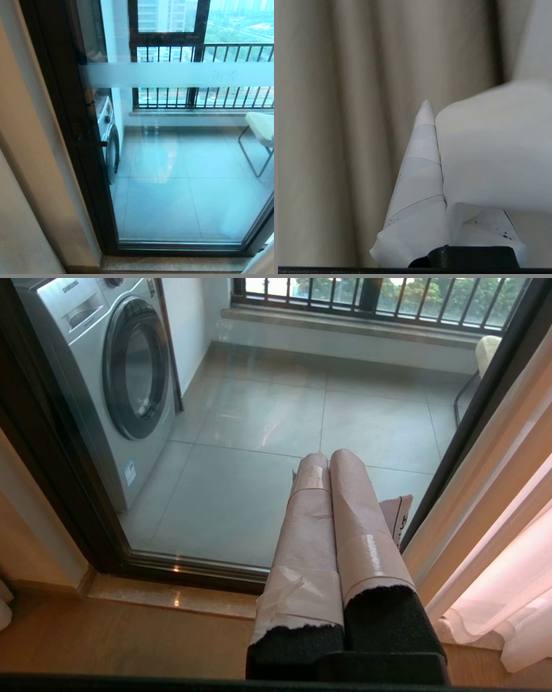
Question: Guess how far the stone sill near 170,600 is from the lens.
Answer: 105.8cm

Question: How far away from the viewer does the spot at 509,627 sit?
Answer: 92.4cm

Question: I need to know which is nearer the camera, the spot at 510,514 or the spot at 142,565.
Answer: the spot at 510,514

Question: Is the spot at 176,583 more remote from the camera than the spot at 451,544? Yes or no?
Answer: yes

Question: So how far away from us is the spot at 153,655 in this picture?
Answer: 98.1cm

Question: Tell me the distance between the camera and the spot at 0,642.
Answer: 101.9cm

